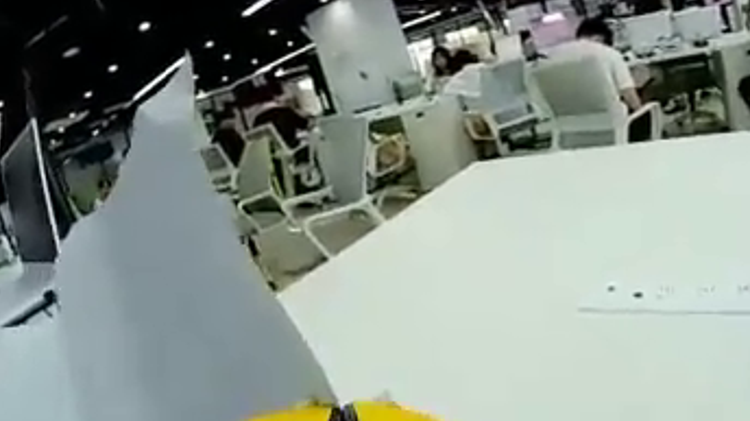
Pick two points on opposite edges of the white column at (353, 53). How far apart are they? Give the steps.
True size ≈ 101.8 cm
Edge pixels: (322, 64), (405, 36)
Size in the image = √((405 − 322)² + (64 − 36)²) = 88 px
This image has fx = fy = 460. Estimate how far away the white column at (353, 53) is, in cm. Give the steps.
Depth = focal length × true size ÷ size in the image = 460 × 101.8 ÷ 88 = 532.1 cm
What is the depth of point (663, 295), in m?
0.35
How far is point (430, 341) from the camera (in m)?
0.44
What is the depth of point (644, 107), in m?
1.86
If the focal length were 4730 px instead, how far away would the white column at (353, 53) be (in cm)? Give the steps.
Depth = focal length × true size ÷ size in the image = 4730 × 101.8 ÷ 88 = 5471.8 cm
